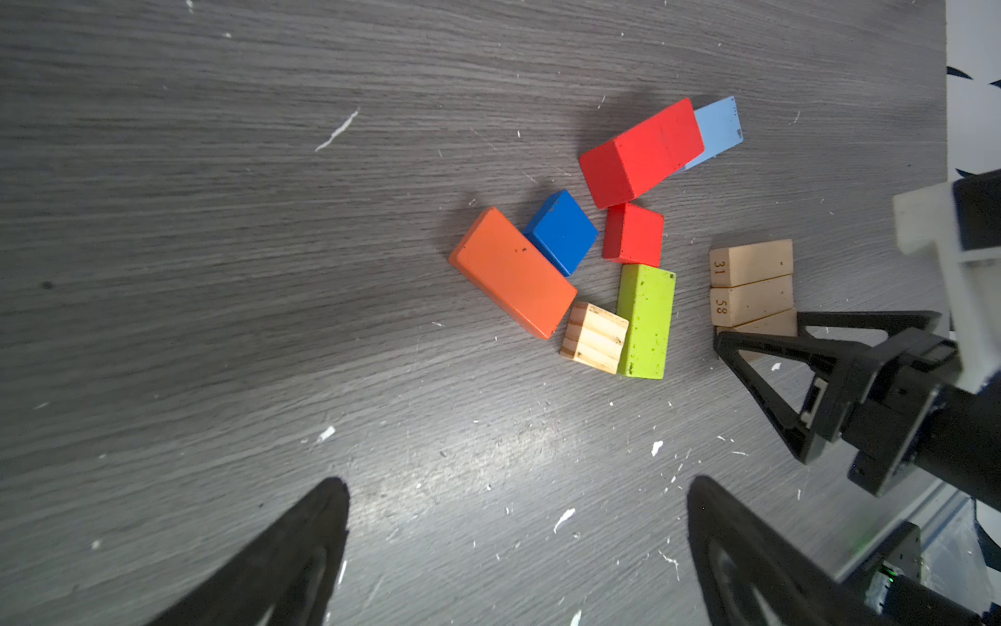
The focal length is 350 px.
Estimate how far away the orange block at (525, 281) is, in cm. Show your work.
Real size ~ 6.1 cm
Edge pixels: (468, 231), (563, 315)
Apparent size = sqrt((563 - 468)**2 + (315 - 231)**2) = 127 px
Distance = focal length * real size / apparent size = 350 * 6.1 / 127 = 16.8 cm
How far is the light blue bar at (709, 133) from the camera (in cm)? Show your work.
Real size ~ 3.0 cm
Edge pixels: (698, 109), (719, 153)
Apparent size = sqrt((719 - 698)**2 + (153 - 109)**2) = 49 px
Distance = focal length * real size / apparent size = 350 * 3.0 / 49 = 21.4 cm
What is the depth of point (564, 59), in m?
0.187
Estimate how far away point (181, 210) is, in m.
0.123
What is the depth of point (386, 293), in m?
0.153
